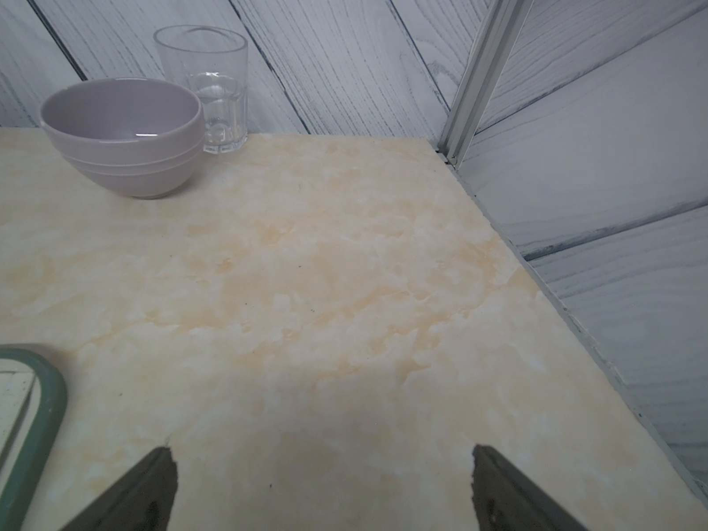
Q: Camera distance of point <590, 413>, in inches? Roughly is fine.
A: Roughly 8 in.
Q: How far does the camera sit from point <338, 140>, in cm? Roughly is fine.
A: Roughly 40 cm.
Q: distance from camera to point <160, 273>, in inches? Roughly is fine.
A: Roughly 8 in.
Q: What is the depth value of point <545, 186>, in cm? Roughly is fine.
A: Roughly 35 cm.
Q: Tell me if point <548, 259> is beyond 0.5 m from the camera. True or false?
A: False.
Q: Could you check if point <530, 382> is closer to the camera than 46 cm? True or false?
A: True.
